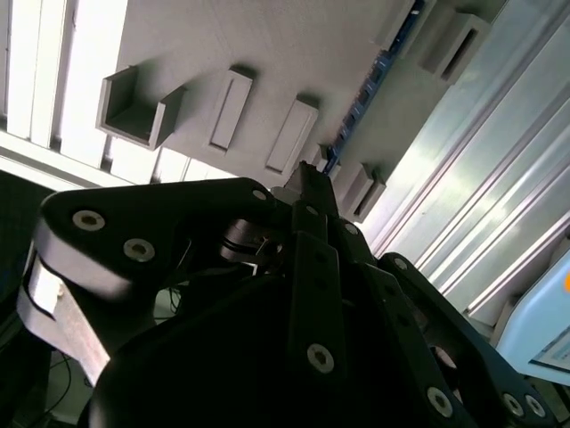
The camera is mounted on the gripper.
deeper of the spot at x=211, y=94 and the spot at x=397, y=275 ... the spot at x=211, y=94
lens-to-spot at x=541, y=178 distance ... 10.5 in
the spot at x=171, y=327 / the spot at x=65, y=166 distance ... 10.6 in
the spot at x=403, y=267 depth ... 4.7 in
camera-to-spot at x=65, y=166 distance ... 11.0 in
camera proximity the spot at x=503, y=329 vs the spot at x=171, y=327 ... the spot at x=171, y=327
